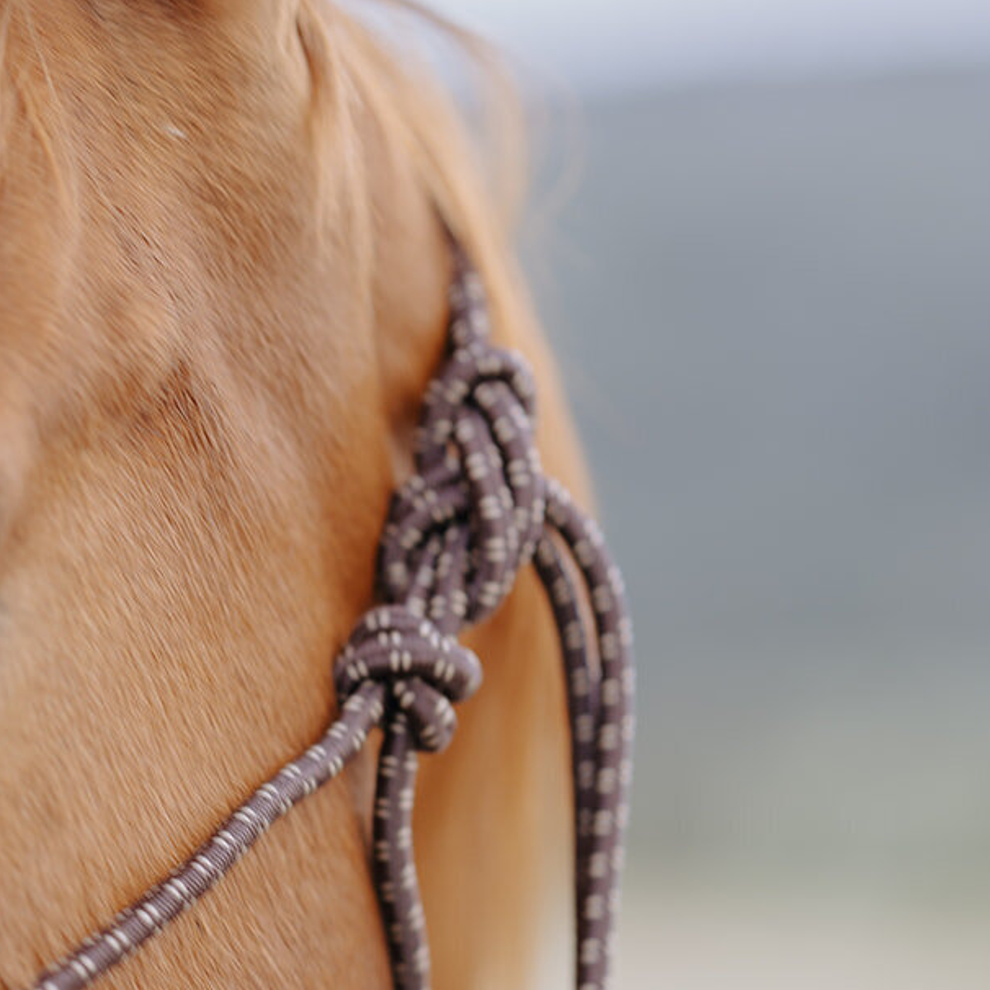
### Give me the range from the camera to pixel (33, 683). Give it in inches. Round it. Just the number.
23

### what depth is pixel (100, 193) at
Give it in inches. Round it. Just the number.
24

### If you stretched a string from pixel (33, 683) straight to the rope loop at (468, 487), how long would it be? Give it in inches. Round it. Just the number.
6

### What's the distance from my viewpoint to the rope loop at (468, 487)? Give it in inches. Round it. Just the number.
26

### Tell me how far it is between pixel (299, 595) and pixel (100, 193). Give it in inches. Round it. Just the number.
4

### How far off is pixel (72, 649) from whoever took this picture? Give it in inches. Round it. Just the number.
23

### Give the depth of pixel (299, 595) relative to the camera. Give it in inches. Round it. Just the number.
25

